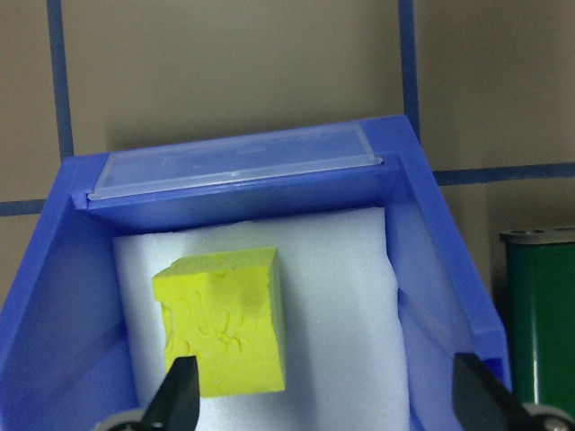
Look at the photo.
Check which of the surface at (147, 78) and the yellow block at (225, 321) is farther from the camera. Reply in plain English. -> That would be the surface at (147, 78).
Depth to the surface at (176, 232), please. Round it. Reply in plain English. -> Depth: 10 in.
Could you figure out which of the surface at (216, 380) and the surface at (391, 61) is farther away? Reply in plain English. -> Probably the surface at (391, 61).
